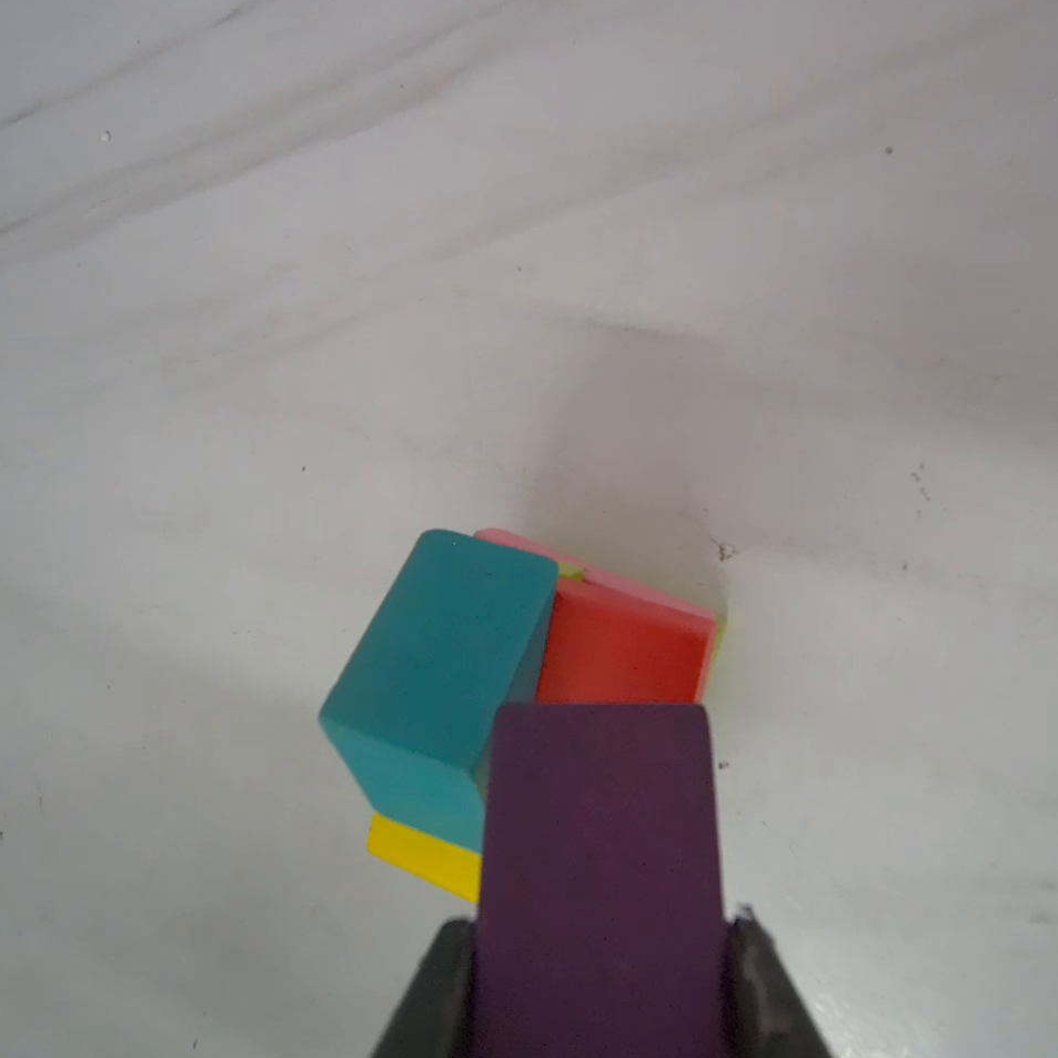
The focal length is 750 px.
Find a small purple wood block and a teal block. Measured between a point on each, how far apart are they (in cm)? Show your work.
Small purple wood block: at (602, 893), depth ≈ 8.9 cm
Teal block: at (454, 643), depth ≈ 13.3 cm
Gap across the image ≈ 3.4 cm
Depth gap = 13.3 − 8.9 = 4.4 cm
Straight-line distance = √(gap across the image² + depth gap²) = √(3.4² + 4.4²) = 5.6 cm
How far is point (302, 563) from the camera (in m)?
0.23
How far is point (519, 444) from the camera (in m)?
0.21
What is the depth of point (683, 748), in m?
0.10
